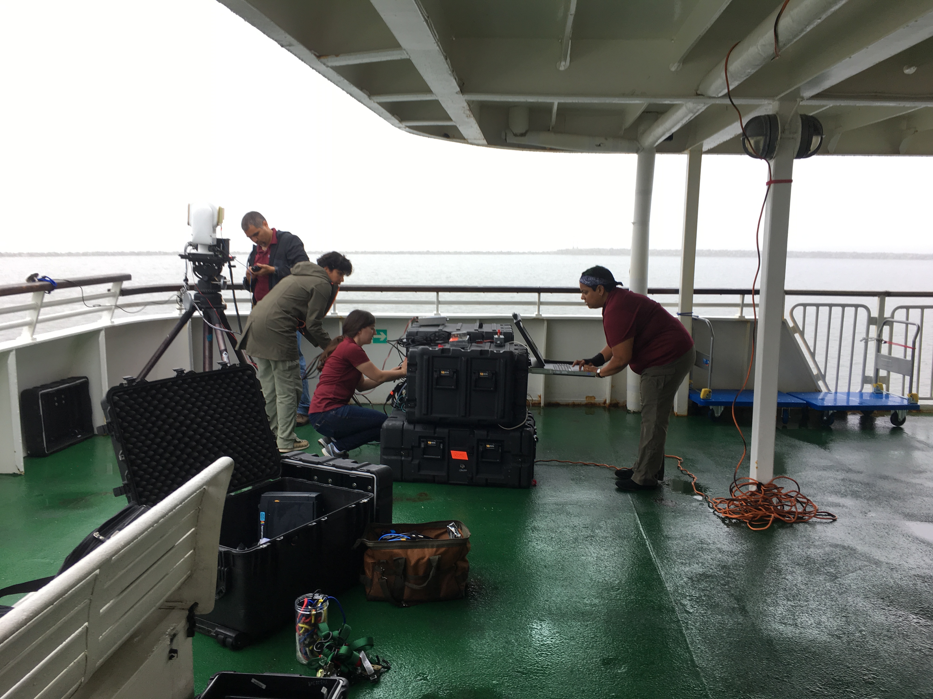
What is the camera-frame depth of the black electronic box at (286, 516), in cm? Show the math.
Opposite edges: (259, 514), (319, 514)
Physical size parallel to the image plane ~ 28.0 cm
Size in the image = 319 - 259 = 60 px
Focal length ~ 600 px
Depth = focal length * physical size / size in the image = 600 * 28.0 / 60 = 280.0 cm
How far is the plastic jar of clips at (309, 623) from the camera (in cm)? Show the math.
Opposite edges: (304, 594), (306, 664)
Physical size parallel to the image plane ~ 26.3 cm
Size in the image = sqrt((306 - 304)**2 + (664 - 594)**2) = 70 px
Depth = focal length * physical size / size in the image = 600 * 26.3 / 70 = 225.4 cm
